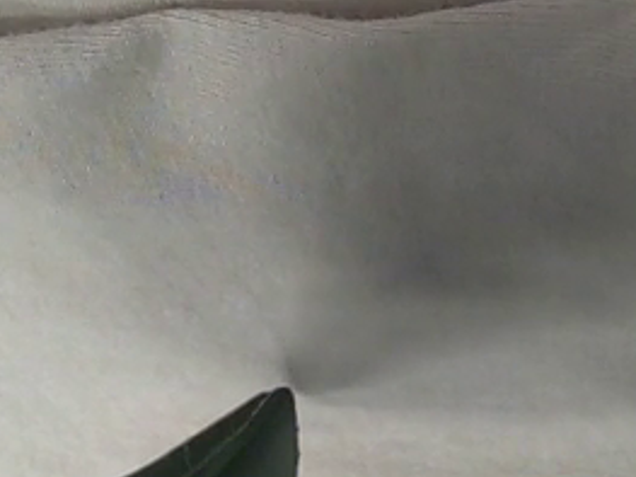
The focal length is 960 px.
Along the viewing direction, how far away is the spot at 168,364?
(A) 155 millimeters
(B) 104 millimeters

(A) 155 millimeters

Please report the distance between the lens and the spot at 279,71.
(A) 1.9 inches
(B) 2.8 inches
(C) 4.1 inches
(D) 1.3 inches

(C) 4.1 inches

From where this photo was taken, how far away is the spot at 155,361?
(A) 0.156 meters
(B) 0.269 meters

(A) 0.156 meters

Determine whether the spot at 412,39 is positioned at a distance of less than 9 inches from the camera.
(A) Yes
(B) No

(A) Yes

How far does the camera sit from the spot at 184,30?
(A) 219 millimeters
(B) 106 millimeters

(B) 106 millimeters

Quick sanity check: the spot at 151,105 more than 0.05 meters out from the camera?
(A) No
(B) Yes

(B) Yes

